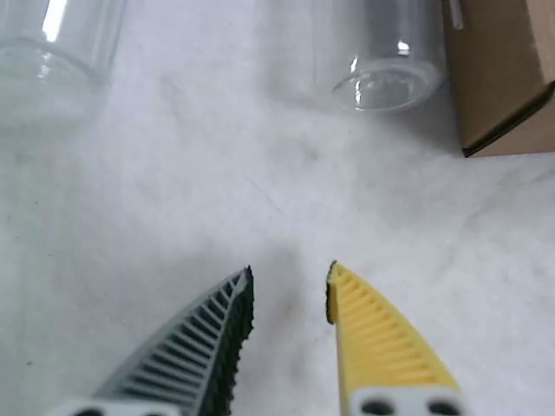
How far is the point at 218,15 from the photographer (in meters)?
0.215

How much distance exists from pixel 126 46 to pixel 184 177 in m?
0.079

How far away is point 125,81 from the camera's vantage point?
21.4 centimetres

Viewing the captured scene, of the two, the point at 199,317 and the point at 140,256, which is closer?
the point at 199,317

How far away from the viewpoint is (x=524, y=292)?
0.190 metres

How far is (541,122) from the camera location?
0.147 metres

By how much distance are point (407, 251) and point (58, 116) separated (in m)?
0.196

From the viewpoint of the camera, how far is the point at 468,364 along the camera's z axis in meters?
0.188

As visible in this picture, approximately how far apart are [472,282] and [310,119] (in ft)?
0.375

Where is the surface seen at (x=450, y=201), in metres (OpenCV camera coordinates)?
(0.090, -0.002, 0.197)

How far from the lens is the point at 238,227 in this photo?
0.204 m

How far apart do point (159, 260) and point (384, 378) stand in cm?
14.0

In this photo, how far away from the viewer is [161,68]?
0.214 meters

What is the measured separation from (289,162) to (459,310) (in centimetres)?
11.0

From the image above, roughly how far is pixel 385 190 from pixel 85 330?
0.170 metres

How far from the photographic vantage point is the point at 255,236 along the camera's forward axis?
0.664 ft

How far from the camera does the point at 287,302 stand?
7.76 inches

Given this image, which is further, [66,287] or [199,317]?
[66,287]

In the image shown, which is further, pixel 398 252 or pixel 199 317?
pixel 398 252

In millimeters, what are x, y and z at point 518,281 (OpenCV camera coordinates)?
(120, 37, 191)

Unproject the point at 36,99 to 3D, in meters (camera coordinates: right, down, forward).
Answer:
(-0.126, -0.057, 0.213)
